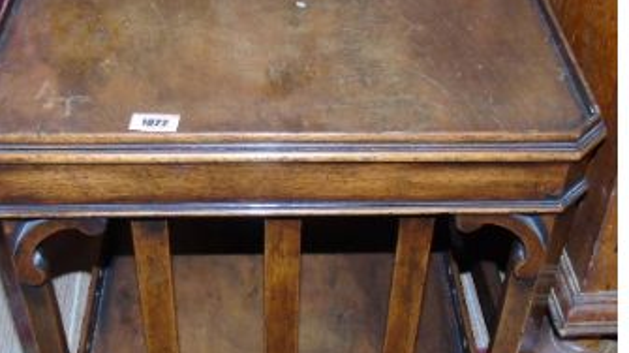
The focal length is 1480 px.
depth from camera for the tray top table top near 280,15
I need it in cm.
around 122.7 cm
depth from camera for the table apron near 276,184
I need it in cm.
around 112.9 cm
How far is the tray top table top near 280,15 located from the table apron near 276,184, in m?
around 0.172 m
